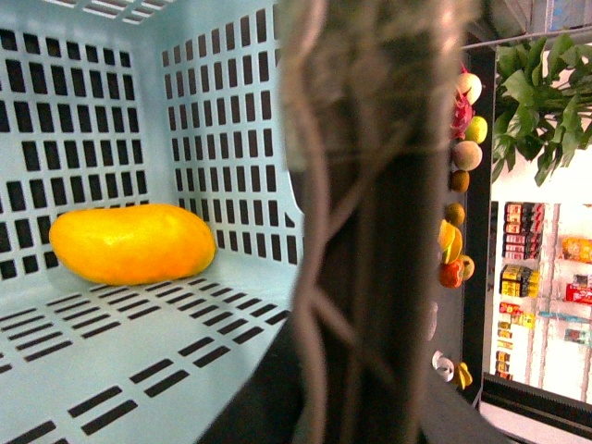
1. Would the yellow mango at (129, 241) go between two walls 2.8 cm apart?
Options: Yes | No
No
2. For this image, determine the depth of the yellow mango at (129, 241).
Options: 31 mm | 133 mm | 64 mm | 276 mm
276 mm
